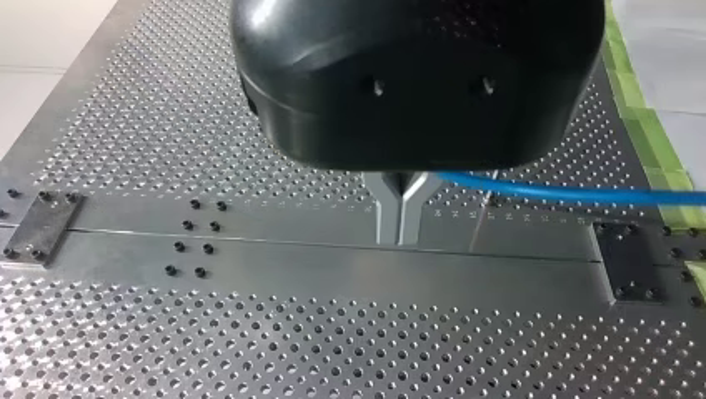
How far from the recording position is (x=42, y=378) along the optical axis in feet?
1.470

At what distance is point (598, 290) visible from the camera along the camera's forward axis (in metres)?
0.514

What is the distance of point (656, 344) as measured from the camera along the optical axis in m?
0.476

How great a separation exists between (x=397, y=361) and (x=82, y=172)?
43.6cm

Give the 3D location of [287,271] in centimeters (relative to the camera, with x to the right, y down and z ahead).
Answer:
(-7.4, 5.9, 52.2)

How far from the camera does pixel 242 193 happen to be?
1.939ft

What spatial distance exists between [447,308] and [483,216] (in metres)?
0.130

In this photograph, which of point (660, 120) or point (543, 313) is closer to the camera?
point (543, 313)

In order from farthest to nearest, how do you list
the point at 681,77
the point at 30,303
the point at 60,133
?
1. the point at 681,77
2. the point at 60,133
3. the point at 30,303

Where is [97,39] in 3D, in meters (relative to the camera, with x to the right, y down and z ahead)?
(-0.407, -0.275, 0.791)

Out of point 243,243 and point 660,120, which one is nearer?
point 243,243

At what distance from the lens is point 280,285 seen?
0.512 metres

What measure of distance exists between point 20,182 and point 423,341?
1.640 feet

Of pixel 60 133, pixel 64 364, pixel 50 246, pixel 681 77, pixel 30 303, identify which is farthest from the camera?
pixel 681 77

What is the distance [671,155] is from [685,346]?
0.274m

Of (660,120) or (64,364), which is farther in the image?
(660,120)

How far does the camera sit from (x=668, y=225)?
568 mm

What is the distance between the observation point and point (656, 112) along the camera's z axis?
696 millimetres

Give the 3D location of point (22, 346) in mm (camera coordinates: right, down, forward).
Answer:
(-309, 121, 466)

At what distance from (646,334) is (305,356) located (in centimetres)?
32.4

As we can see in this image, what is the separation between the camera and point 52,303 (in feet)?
1.624

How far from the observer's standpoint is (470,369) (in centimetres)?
45.8

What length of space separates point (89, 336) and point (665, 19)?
38.49 inches
